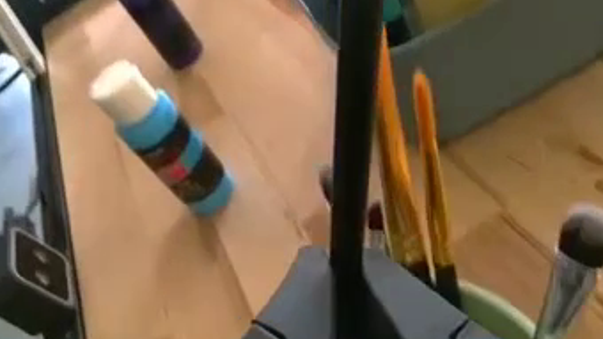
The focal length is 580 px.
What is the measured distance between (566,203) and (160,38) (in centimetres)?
32.0

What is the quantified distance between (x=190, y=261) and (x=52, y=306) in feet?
0.261

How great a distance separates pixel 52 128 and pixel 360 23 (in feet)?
1.556

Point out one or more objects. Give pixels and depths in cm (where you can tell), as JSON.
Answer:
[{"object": "thin dark brush", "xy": [341, 118]}, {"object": "green cup", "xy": [495, 329]}, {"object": "grey-tipped brush", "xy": [582, 242], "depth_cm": 9.5}]

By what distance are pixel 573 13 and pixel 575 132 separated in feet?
0.183

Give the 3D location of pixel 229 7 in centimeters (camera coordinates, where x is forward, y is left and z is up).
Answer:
(50.2, 6.3, 14.1)

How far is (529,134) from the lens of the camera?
28.7 centimetres

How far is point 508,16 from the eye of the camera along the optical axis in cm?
24.6

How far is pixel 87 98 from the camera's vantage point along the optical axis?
50.5 centimetres

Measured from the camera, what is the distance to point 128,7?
42.9 centimetres

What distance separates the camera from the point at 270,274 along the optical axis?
0.978 feet

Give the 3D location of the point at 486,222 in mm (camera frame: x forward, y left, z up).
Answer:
(266, -85, -24)

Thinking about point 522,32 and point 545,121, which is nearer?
point 522,32

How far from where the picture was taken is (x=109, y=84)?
28.7 centimetres

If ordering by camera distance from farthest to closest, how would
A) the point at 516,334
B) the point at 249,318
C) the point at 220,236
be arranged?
the point at 220,236, the point at 249,318, the point at 516,334

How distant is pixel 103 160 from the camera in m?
0.430

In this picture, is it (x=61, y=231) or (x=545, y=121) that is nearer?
(x=545, y=121)

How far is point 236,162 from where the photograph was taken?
1.198 feet
